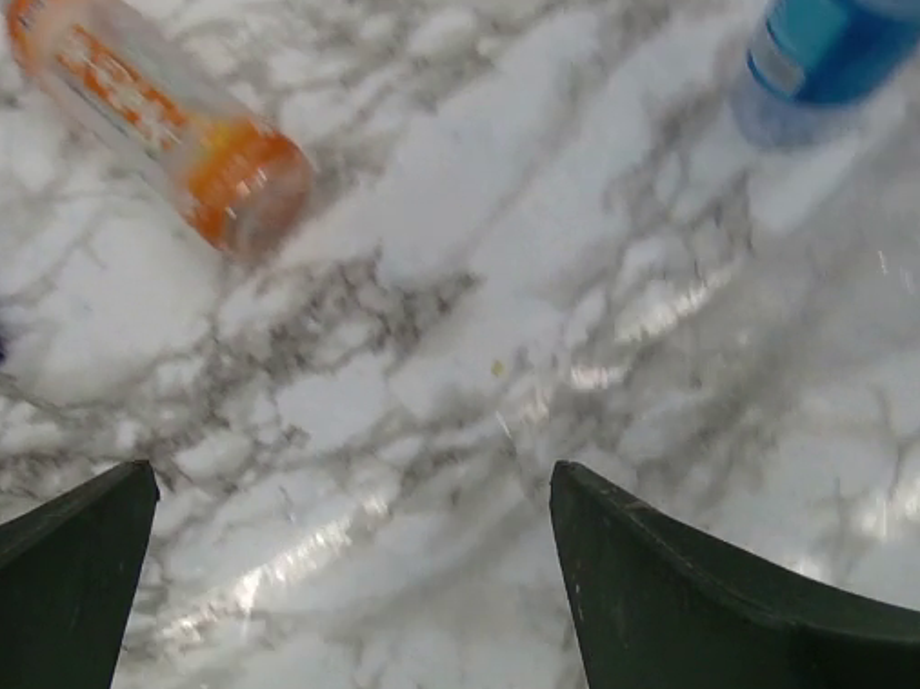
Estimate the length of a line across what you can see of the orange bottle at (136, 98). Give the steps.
Real size ~ 6.1 cm
Endpoints: (100, 140), (180, 49)
Apparent size = sqrt((180 - 100)**2 + (140 - 49)**2) = 121 px
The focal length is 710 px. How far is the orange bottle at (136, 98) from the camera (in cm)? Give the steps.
Depth = focal length * real size / apparent size = 710 * 6.1 / 121 = 35.8 cm
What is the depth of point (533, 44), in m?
0.40
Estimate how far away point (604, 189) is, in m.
0.38
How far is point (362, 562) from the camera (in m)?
0.35
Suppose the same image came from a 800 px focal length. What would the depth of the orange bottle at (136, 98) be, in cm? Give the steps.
Depth = focal length * real size / apparent size = 800 * 6.1 / 121 = 40.3 cm
